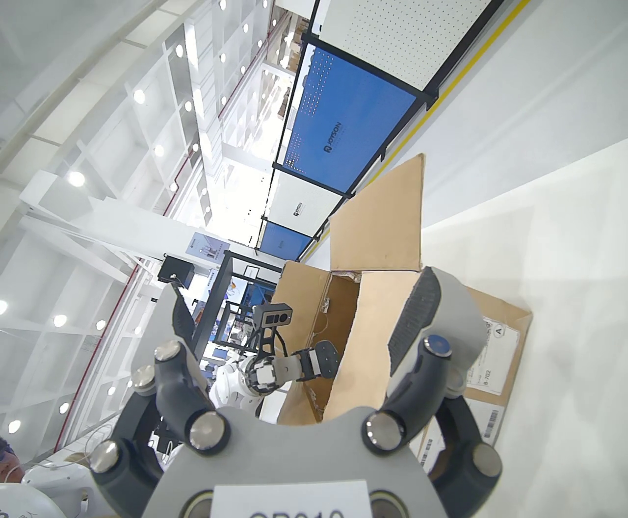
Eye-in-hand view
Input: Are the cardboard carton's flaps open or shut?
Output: Open
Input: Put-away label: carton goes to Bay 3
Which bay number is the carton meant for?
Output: Bay 3
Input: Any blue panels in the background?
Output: Yes, blue panels are visible
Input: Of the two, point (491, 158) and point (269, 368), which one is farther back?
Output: point (491, 158)
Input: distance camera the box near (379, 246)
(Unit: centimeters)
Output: 31.6
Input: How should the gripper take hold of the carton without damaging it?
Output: Grip gently, don't crush the cardboard
